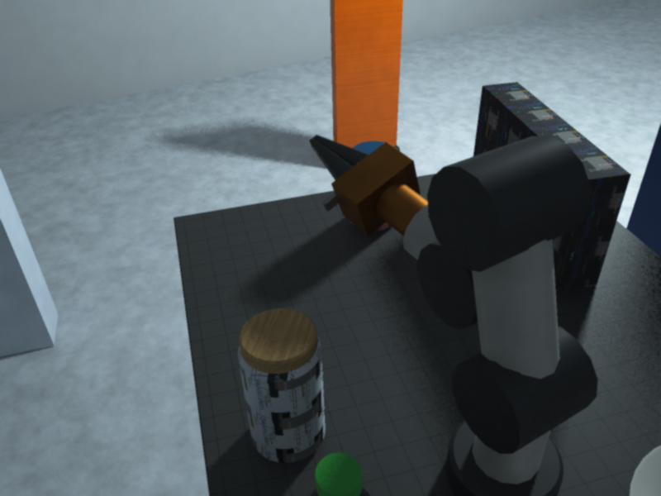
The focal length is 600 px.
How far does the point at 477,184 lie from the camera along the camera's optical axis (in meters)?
0.388

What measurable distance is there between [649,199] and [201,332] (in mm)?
908

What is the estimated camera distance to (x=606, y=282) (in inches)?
30.68

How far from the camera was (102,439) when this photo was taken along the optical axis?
1420 millimetres

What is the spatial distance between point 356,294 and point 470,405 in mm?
305

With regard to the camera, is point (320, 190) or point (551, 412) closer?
point (551, 412)

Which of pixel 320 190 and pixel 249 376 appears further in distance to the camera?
pixel 320 190

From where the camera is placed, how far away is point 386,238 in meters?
0.869

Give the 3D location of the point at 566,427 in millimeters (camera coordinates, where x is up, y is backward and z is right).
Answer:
(-179, -603, 235)

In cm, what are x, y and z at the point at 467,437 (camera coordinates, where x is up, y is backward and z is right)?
(-17.4, -55.5, 12.6)

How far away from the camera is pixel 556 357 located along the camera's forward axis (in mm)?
456

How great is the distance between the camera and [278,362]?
49.6cm

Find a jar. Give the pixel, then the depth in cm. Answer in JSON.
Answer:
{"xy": [282, 383], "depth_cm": 50.6}

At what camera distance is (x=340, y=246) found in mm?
855

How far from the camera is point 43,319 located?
160.9 cm

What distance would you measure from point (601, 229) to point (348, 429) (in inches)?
15.05

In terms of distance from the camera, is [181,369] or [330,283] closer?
[330,283]
